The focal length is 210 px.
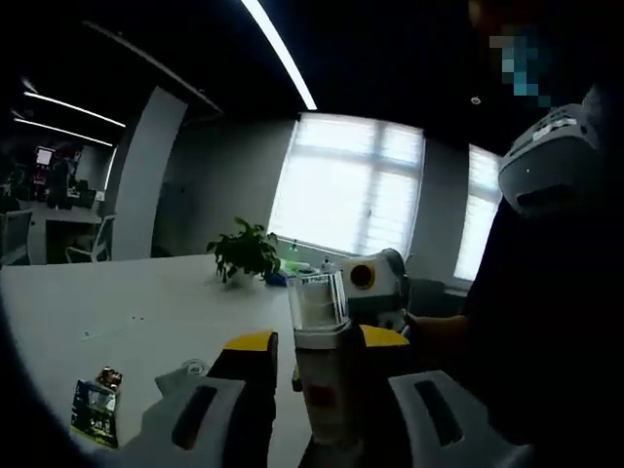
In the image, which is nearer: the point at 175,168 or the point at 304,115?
the point at 304,115

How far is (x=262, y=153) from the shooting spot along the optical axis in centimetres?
271.3

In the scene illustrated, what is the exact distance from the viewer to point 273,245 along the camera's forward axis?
116.0cm

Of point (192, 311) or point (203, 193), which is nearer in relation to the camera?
point (192, 311)

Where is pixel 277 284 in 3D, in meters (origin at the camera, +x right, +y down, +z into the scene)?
(-0.237, 0.309, 1.229)

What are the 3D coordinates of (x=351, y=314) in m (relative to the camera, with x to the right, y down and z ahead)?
(0.038, 0.087, 0.209)

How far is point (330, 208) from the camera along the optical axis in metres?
2.53

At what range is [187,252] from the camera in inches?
113.28

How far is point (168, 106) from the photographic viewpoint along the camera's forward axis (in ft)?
6.38

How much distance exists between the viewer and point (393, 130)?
2363mm

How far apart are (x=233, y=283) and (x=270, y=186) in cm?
184.9

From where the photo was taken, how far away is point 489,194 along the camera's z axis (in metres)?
2.01

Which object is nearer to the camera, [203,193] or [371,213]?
[371,213]

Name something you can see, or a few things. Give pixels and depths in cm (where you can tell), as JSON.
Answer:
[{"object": "white worktop", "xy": [116, 312]}, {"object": "potted plant", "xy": [244, 255], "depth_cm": 98.2}]

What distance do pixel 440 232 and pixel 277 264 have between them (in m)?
2.01

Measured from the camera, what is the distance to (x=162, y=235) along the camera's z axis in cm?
300.5

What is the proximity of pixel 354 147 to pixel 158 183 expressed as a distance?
2.82m

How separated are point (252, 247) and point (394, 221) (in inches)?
73.05
